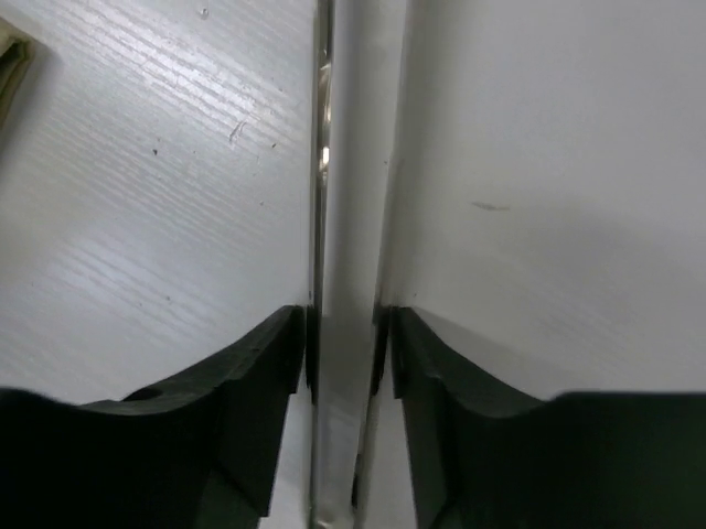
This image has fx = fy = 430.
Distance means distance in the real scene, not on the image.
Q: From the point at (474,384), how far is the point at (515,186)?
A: 8.2 cm
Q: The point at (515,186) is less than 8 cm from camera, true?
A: No
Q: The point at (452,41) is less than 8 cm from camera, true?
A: No
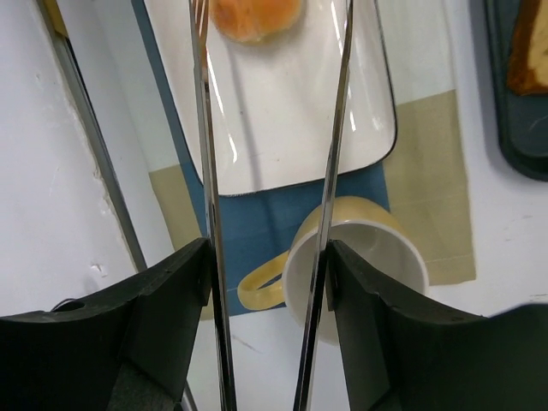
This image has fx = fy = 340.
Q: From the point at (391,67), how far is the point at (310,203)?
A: 11.8 cm
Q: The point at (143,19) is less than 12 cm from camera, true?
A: No
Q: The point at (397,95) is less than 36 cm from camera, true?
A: Yes
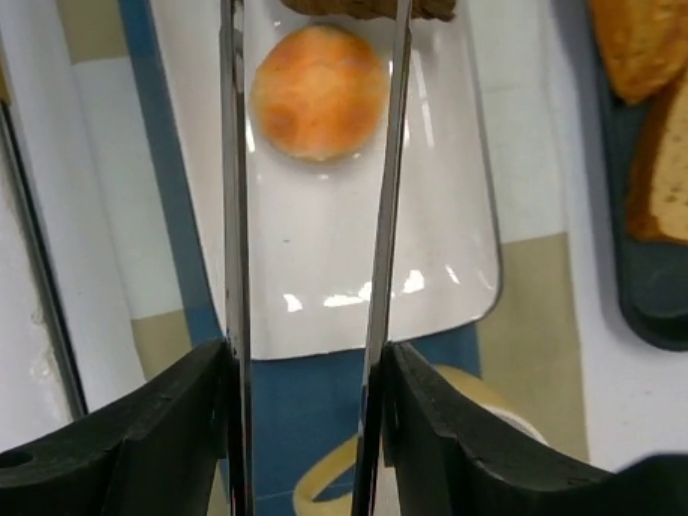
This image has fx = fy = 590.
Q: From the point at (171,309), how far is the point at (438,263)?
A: 14.9 cm
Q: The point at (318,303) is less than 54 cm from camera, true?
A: Yes
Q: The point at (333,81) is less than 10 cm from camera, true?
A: No
